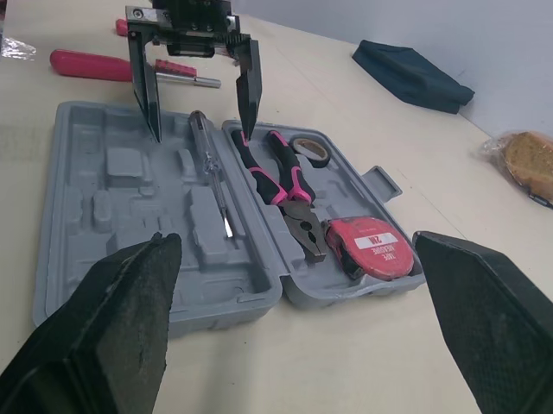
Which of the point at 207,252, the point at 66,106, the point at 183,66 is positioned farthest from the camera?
the point at 183,66

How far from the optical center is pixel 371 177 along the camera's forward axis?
31.9 centimetres

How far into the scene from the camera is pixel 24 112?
0.26 meters

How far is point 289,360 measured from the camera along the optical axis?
187 mm

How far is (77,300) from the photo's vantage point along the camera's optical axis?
6.0 centimetres

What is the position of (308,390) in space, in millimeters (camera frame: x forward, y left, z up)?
(178, -16, -96)

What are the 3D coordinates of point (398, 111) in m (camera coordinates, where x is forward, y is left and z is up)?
(0.602, -0.213, 0.170)

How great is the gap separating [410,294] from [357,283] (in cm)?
5.9

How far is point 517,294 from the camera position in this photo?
61mm

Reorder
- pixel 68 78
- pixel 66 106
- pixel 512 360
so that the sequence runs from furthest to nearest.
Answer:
pixel 68 78, pixel 66 106, pixel 512 360

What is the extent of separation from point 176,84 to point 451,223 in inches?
13.46

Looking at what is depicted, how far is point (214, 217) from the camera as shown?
224mm

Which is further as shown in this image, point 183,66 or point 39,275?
point 183,66

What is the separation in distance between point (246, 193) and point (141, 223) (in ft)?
0.25

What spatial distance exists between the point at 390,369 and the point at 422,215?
0.20 metres

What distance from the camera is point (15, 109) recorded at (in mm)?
262

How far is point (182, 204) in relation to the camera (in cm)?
23.2

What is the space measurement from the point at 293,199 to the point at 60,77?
25.1cm

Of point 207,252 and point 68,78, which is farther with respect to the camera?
point 68,78

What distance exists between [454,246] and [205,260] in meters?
0.15

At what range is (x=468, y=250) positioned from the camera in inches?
2.93

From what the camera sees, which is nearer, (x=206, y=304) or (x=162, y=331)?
(x=162, y=331)

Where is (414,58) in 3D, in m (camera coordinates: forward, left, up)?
(0.776, -0.311, 0.342)
